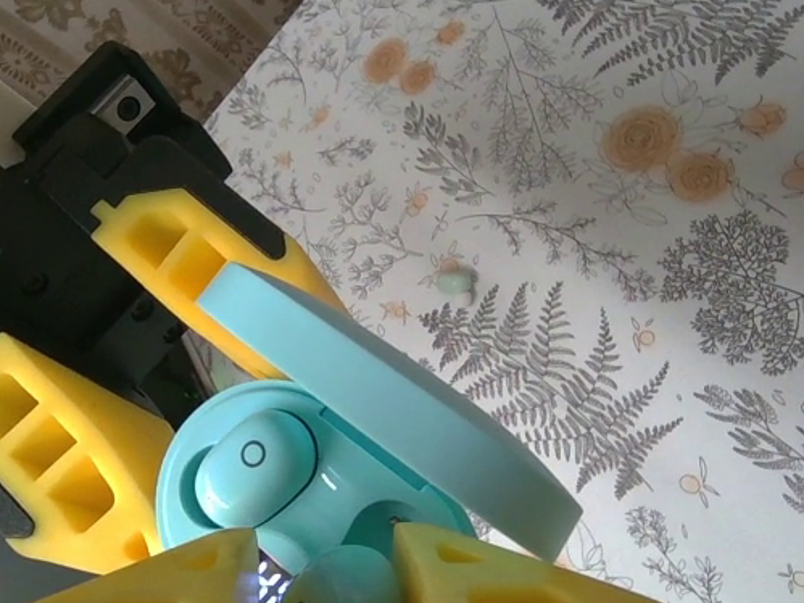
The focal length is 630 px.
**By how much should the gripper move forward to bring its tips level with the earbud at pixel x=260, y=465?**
1.0 centimeters.

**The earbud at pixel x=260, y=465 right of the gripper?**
No.

